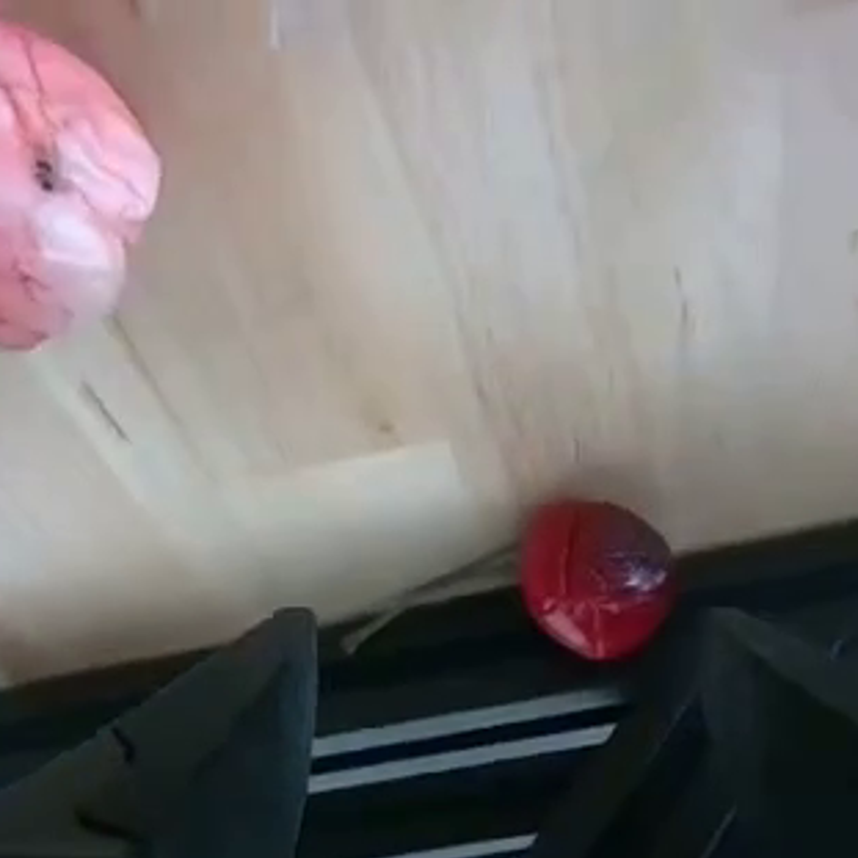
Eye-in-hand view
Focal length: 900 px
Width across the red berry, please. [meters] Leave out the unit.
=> 0.021
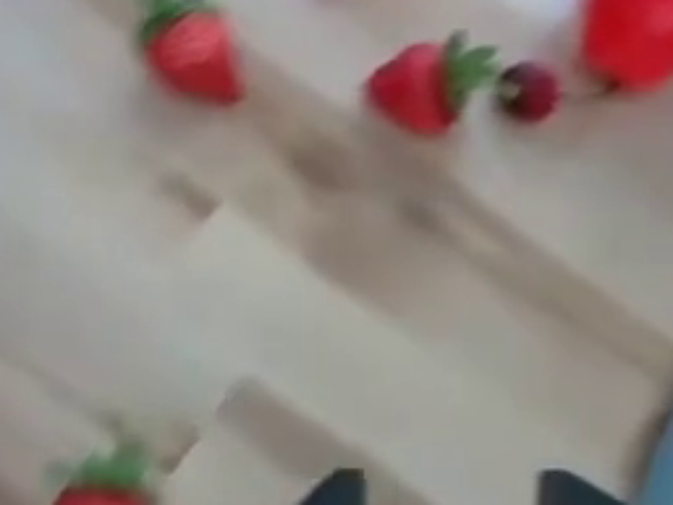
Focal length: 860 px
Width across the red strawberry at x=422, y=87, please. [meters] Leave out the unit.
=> 0.037
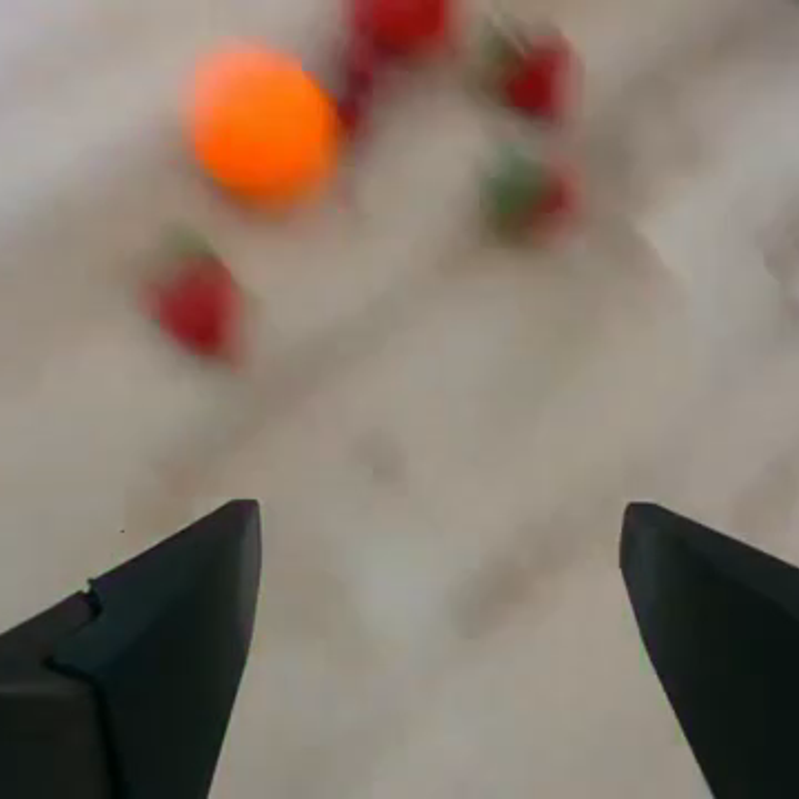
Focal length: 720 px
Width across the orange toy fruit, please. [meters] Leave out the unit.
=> 0.051
